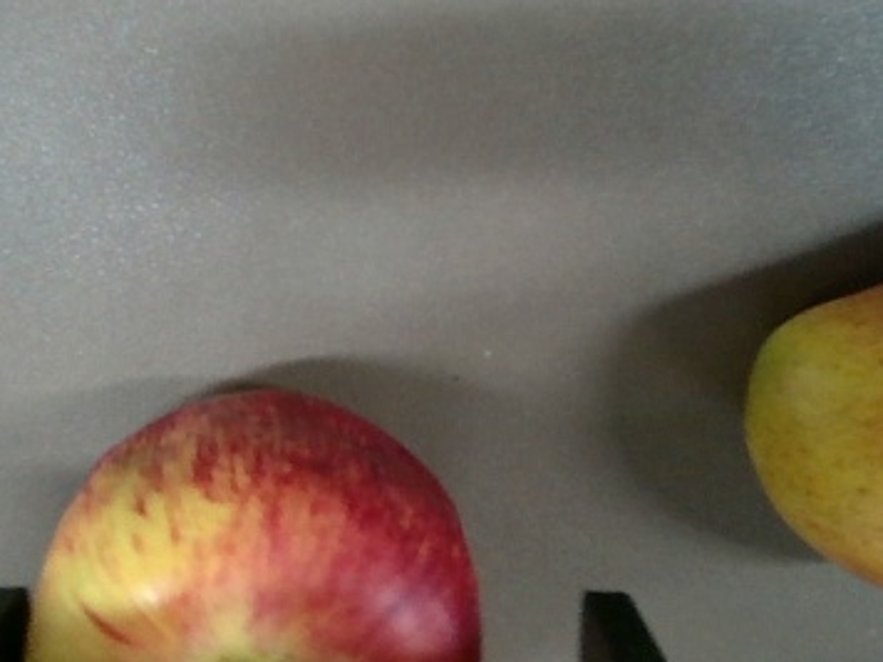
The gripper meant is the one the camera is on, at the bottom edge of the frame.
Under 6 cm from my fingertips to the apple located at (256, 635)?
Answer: Yes
